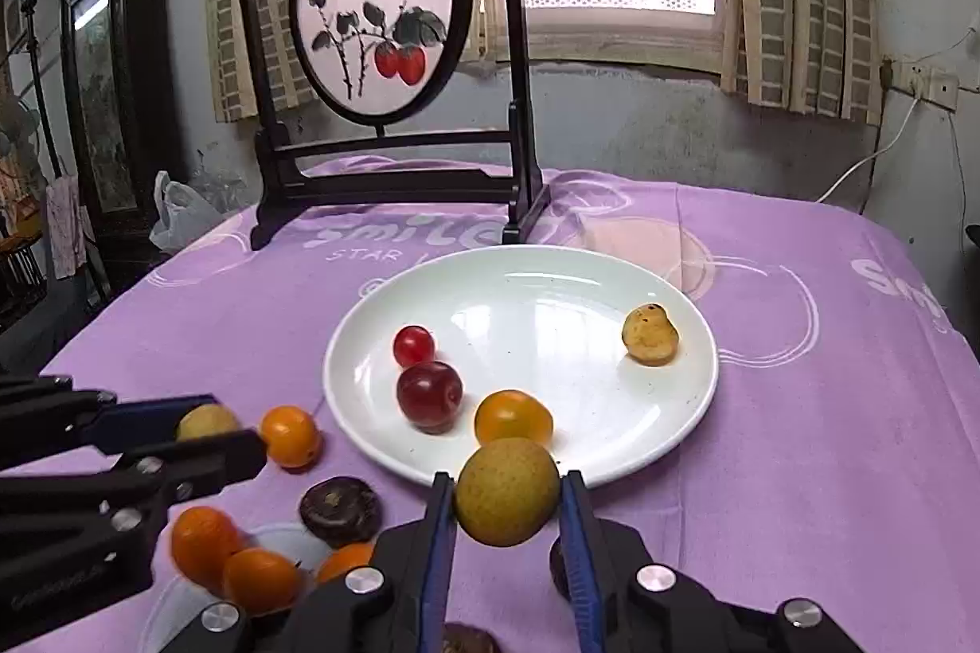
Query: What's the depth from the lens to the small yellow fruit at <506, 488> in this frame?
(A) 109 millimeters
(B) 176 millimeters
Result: (A) 109 millimeters
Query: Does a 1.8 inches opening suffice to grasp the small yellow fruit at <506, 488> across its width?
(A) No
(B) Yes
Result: (B) Yes
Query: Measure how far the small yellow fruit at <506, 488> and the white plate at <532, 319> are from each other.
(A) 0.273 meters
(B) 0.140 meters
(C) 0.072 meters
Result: (A) 0.273 meters
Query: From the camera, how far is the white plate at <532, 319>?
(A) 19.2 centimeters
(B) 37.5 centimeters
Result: (B) 37.5 centimeters
